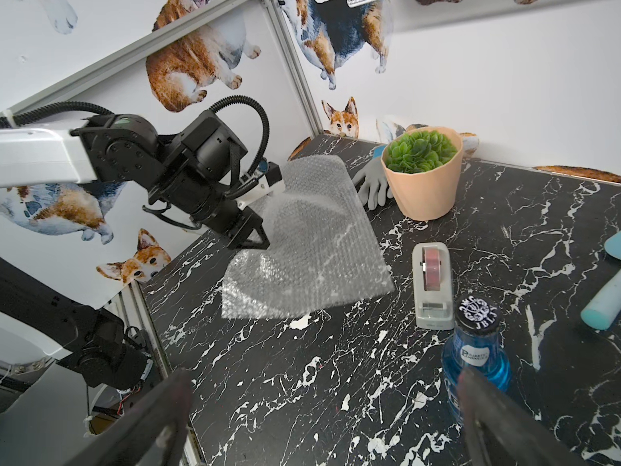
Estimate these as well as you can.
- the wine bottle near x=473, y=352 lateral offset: Right by 108 mm
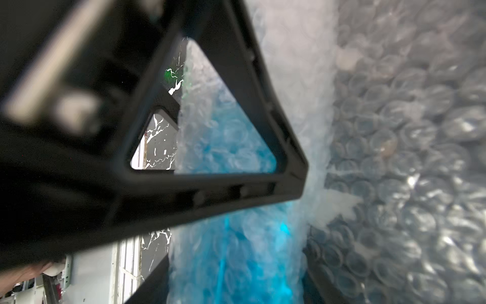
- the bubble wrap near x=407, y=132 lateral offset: Right by 71 mm
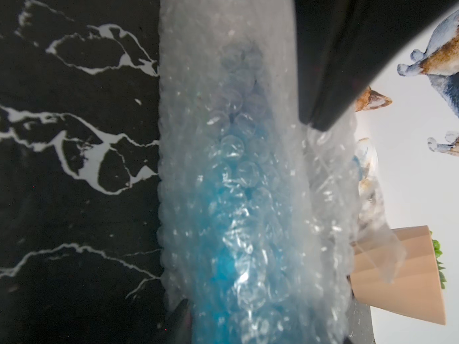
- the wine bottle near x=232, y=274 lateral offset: Left by 7 mm
